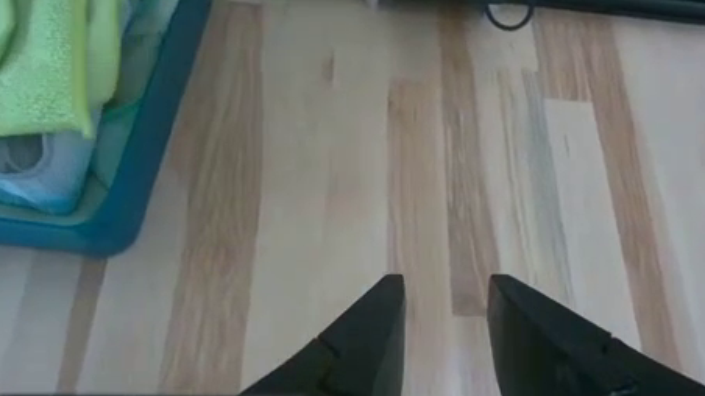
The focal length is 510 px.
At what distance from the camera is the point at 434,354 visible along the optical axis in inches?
12.48

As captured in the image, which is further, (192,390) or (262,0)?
(262,0)

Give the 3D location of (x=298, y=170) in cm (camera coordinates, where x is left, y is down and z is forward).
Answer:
(3.8, -1.9, 36.9)

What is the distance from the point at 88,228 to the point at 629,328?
35.0 centimetres

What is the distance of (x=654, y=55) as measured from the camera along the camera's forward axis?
0.443m

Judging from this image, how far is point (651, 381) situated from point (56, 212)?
30.7 centimetres

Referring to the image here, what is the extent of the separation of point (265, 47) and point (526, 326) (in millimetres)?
378

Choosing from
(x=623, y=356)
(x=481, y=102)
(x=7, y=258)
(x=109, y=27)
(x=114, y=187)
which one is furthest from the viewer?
(x=481, y=102)

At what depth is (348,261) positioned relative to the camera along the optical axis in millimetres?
341

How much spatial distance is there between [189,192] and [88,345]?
0.365 feet

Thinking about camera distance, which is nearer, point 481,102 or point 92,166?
point 92,166

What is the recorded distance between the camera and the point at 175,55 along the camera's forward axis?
0.363 m

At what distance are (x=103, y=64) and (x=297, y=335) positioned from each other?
18.7cm

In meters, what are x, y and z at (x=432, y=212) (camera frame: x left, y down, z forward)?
(-0.058, 0.011, 0.360)

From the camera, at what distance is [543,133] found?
0.397m

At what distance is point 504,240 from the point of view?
0.354 metres

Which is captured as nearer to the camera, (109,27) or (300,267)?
(109,27)

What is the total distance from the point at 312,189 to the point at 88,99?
14.8cm

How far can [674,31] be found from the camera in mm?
459

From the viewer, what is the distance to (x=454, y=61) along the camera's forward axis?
42.3 cm

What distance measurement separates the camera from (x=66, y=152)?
27.6cm

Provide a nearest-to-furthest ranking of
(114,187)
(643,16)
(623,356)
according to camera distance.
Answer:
(623,356) → (114,187) → (643,16)

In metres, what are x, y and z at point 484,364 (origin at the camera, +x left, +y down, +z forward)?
(-0.085, 0.107, 0.316)
